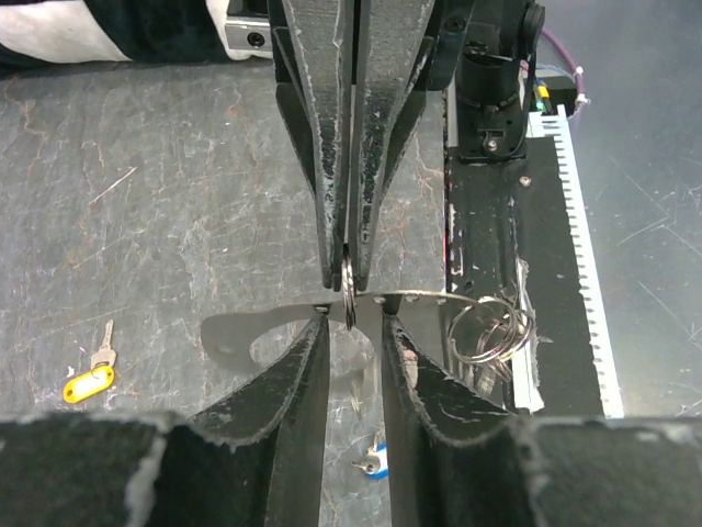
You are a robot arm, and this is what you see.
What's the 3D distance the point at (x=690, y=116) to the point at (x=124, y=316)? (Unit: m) Roughly 0.615 m
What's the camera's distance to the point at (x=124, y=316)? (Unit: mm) Roughly 470 mm
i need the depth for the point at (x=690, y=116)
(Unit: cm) Roughly 48.6 cm
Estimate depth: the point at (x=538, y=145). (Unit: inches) Roughly 19.5 in
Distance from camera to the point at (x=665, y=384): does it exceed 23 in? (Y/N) N
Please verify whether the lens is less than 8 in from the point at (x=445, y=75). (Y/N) Y
